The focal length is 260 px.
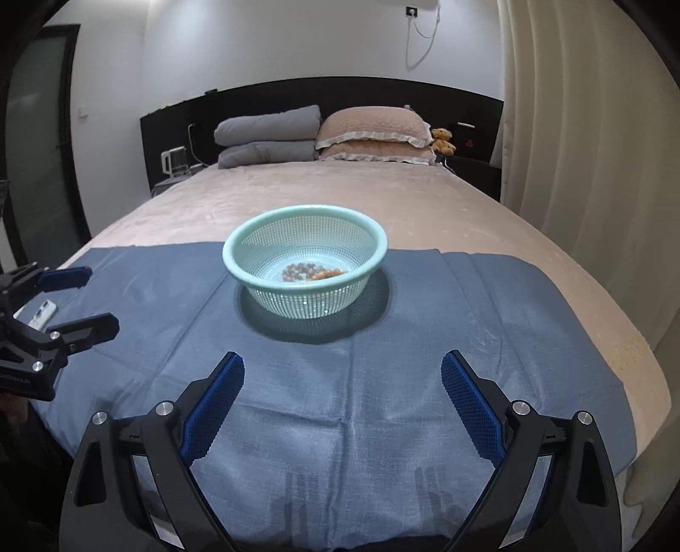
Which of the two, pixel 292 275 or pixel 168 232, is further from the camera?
pixel 168 232

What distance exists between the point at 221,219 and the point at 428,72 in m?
1.771

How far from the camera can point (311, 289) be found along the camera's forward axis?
243 millimetres

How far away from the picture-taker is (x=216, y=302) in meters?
0.325

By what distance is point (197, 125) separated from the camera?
1544 mm

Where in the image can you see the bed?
(298, 200)

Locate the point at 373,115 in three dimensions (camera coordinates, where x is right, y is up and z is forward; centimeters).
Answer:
(19.7, 96.1, 127.6)

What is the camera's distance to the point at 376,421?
0.195 m

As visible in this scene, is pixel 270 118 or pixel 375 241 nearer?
pixel 375 241

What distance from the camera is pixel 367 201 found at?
26.25 inches

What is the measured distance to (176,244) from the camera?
0.478m

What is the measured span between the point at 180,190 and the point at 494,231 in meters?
1.187

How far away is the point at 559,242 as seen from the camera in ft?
2.922

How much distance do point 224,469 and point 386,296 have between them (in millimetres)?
270

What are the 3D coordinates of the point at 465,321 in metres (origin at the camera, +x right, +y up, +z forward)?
(0.151, -0.047, 0.287)

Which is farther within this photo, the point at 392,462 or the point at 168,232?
the point at 168,232

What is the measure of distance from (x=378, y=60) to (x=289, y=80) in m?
0.634

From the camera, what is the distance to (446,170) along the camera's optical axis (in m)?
1.273
